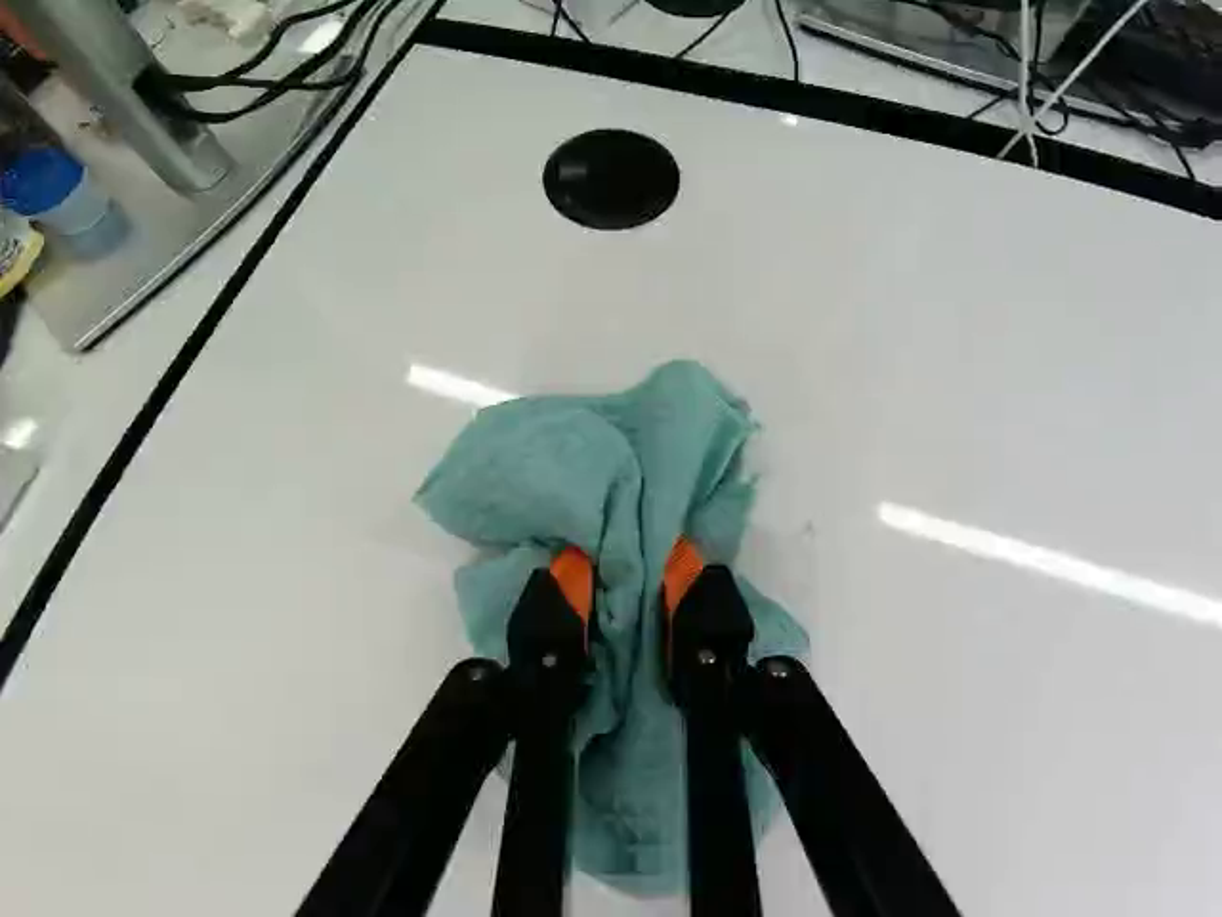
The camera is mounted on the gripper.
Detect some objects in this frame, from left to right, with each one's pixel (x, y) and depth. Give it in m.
- black cable: [167, 102], 0.282 m
- black round disc: [608, 180], 0.286 m

